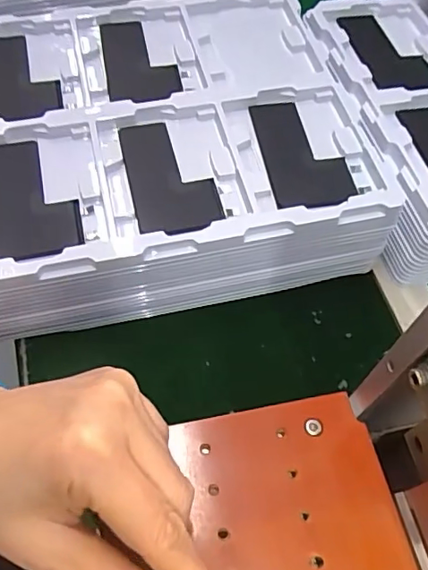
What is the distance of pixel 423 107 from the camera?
46.2 centimetres

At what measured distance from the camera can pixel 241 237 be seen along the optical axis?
1.198 feet

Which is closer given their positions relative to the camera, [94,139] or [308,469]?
[308,469]

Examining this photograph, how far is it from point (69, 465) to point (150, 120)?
0.32 metres

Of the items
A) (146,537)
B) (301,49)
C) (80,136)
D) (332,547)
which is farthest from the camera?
(301,49)

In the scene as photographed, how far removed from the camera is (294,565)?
9.53 inches

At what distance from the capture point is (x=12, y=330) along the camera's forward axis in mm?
389

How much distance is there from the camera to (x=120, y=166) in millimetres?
399

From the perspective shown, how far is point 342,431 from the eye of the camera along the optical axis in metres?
0.28

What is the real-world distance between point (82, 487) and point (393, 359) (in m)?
0.14

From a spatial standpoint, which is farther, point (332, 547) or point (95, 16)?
point (95, 16)

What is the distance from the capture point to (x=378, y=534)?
25.0cm

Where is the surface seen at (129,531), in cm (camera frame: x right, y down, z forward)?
(-2.8, 8.3, 17.7)

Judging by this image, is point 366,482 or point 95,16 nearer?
point 366,482

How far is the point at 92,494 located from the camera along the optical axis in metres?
0.17

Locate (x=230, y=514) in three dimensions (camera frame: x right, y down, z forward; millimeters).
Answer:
(8, 108, 252)

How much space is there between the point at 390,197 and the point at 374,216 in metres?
0.02

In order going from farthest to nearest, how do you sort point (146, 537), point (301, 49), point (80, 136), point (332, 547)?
1. point (301, 49)
2. point (80, 136)
3. point (332, 547)
4. point (146, 537)

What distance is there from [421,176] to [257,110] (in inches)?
5.50

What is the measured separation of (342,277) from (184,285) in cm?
14.4

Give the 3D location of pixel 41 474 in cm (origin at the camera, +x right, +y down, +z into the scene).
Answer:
(-5.8, 6.4, 17.6)

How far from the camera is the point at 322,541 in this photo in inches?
9.77

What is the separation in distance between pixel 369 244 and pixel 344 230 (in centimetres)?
3.8
